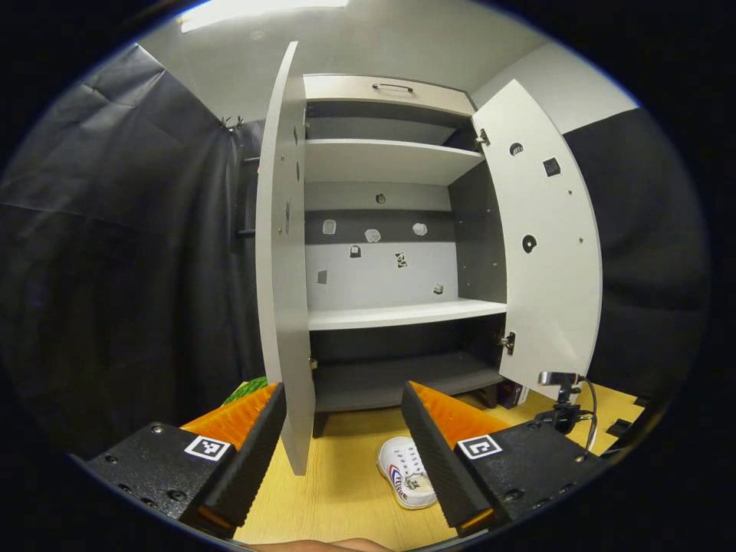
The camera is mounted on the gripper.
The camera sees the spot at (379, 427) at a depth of 47 centimeters.
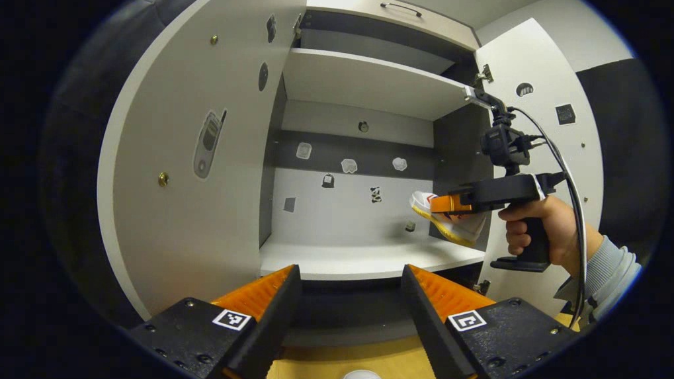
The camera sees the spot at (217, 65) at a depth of 10 centimeters.
